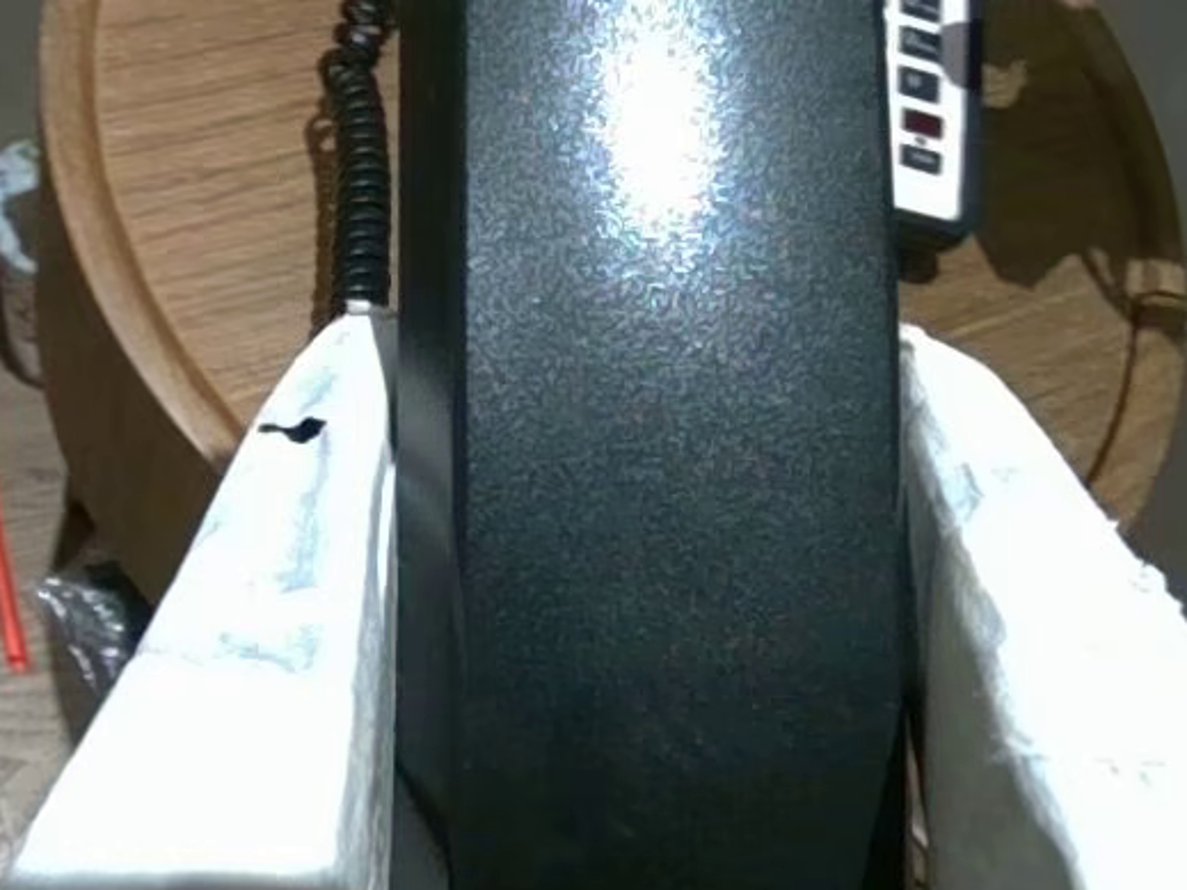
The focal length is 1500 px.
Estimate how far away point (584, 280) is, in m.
0.10
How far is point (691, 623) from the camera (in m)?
0.09
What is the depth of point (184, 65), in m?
0.47
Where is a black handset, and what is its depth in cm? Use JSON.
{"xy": [657, 282], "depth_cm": 9.7}
